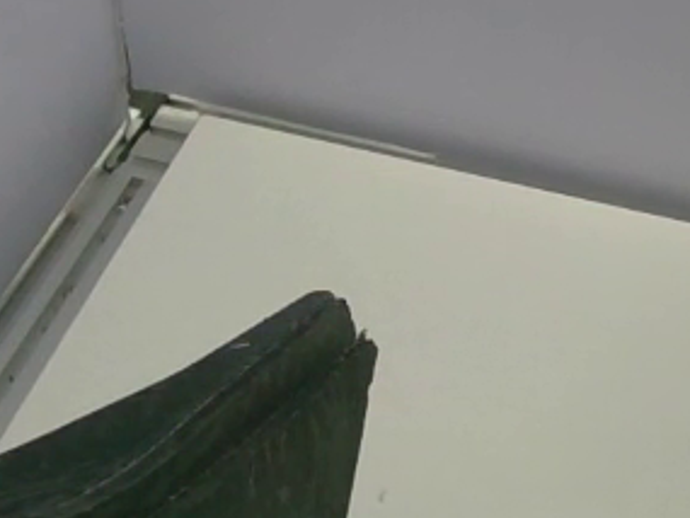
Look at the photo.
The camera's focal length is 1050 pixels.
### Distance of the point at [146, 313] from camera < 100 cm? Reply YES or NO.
YES

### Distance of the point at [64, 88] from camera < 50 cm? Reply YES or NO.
NO

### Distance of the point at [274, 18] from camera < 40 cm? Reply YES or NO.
NO

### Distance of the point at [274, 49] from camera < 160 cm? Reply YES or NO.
YES

